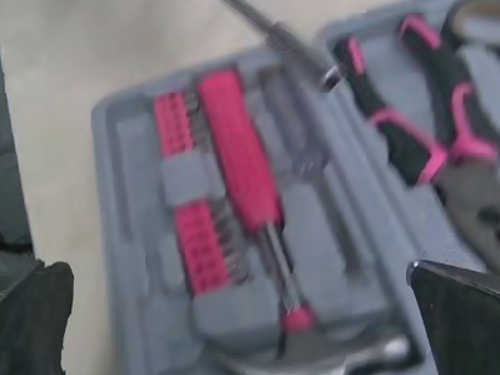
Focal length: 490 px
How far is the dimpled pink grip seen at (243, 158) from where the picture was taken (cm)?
Close to 23.5 cm.

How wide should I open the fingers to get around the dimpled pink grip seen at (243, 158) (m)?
It's about 0.021 m across.

